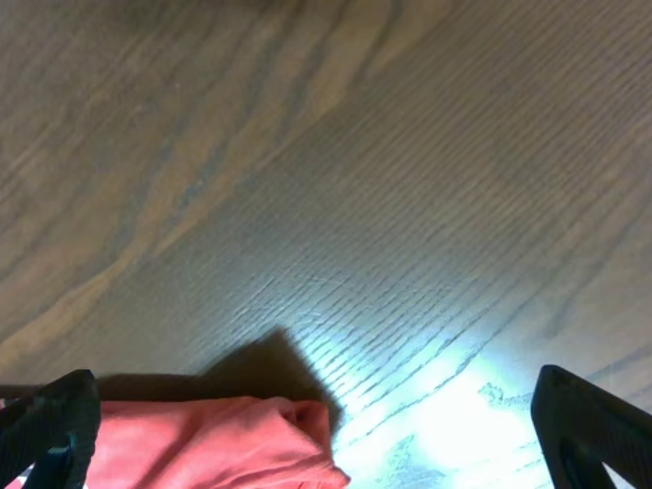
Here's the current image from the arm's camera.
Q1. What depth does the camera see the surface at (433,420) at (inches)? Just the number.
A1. 10.7

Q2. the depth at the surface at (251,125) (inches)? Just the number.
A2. 9.2

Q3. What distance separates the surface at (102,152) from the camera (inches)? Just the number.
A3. 9.3

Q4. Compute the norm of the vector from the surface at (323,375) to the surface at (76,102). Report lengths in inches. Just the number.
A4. 8.1

